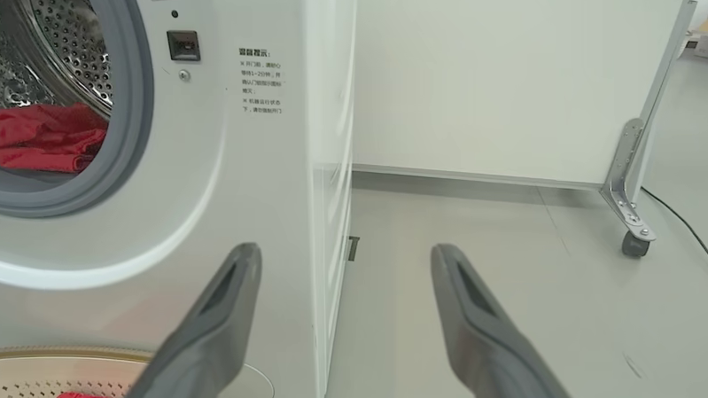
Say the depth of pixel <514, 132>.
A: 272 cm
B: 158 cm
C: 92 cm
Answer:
C
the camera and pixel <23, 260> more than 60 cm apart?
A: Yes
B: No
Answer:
B
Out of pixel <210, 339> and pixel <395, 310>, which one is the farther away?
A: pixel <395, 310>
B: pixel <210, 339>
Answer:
A
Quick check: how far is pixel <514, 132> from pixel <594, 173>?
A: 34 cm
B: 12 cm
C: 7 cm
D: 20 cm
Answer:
D
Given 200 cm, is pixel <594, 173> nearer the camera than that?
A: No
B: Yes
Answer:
B
